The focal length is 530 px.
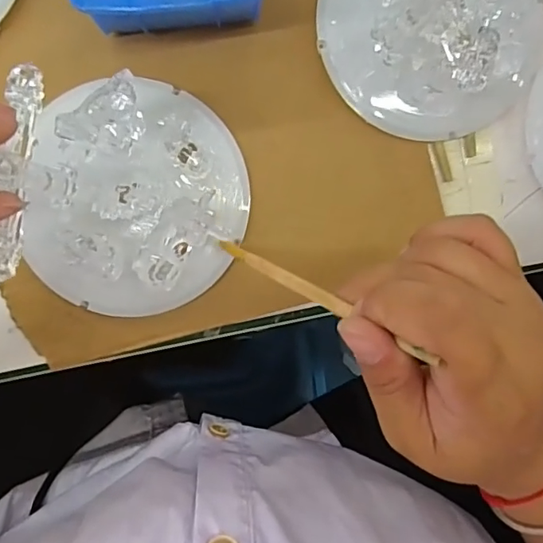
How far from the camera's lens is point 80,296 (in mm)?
297

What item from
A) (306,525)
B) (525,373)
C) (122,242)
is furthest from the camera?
(122,242)

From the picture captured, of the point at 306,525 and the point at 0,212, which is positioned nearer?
the point at 0,212

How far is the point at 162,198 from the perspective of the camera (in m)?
0.287

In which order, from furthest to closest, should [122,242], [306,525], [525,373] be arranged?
[122,242]
[306,525]
[525,373]

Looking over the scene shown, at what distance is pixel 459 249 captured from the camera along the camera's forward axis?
190mm

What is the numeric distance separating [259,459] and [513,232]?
0.655ft

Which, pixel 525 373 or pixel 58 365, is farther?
pixel 58 365

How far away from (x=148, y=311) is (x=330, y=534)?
152 mm

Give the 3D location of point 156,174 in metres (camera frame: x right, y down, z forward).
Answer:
(-0.062, -0.053, 0.284)

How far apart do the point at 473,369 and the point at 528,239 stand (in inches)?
7.52

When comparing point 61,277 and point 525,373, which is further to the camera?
point 61,277

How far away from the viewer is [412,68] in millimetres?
293

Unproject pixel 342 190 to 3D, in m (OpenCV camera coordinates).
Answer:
(0.042, -0.048, 0.311)

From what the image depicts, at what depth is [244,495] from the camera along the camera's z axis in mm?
244

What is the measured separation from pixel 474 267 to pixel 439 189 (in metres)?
0.137

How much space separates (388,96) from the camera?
29.9cm

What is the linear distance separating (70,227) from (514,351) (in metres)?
0.229

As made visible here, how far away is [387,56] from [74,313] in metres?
0.228

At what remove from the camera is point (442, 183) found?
12.33 inches

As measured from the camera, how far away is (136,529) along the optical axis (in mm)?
219

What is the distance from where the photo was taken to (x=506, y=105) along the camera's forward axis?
0.307 metres

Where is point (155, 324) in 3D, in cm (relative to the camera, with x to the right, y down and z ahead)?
(-6.7, 3.0, 30.9)
